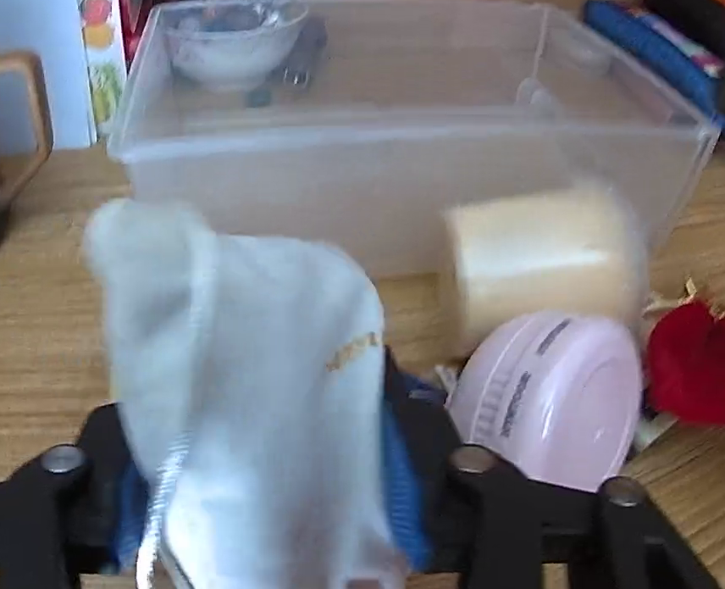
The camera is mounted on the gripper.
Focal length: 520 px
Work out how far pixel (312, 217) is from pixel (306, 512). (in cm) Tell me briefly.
~11.7 centimetres

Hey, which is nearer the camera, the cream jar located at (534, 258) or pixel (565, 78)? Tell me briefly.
Going with the cream jar located at (534, 258).

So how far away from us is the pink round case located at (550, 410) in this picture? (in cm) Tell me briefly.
Somewhere near 12.1 centimetres.

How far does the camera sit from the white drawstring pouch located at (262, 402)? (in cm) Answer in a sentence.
That's 8.3 centimetres.

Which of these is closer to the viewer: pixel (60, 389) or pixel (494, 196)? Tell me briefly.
Looks like pixel (60, 389).

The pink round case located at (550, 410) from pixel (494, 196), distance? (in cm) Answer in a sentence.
I'd say 10.0 centimetres.

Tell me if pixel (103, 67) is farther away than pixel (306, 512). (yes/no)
Yes.

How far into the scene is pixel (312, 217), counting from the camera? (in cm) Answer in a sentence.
Its depth is about 18.2 centimetres.

